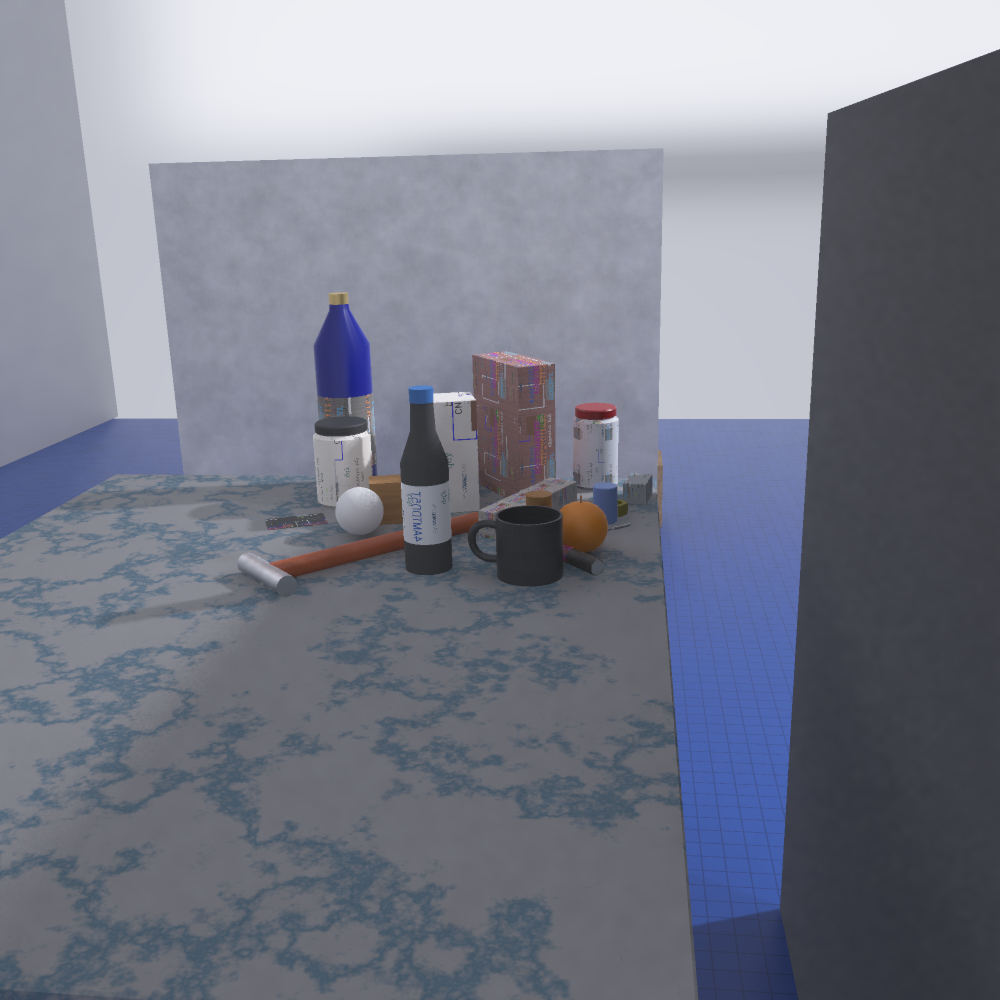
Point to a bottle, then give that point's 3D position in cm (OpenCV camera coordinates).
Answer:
[425,491], at (-9.1, -1.0, 128.1)

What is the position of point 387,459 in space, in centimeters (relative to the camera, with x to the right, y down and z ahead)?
(-22.2, -8.0, 207.5)

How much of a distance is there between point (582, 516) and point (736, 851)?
108.0 cm

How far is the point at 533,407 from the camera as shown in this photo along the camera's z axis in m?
1.560

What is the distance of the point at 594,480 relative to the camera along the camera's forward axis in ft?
5.405

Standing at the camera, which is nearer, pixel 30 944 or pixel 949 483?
pixel 30 944

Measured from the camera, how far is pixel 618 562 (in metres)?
1.339

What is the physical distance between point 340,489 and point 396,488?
0.394 ft

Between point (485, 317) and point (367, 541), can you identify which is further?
point (485, 317)

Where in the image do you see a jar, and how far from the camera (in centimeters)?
[341,457], 156.7 centimeters

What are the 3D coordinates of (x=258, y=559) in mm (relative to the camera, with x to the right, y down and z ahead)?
(-299, 74, 1304)

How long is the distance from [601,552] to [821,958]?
2.280 ft

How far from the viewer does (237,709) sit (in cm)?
98.1

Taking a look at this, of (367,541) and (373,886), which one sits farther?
(367,541)

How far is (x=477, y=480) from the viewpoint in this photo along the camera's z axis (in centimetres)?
155.5

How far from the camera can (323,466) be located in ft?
5.180

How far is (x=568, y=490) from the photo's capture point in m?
1.554

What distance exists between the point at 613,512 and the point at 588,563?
212 mm

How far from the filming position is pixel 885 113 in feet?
3.902
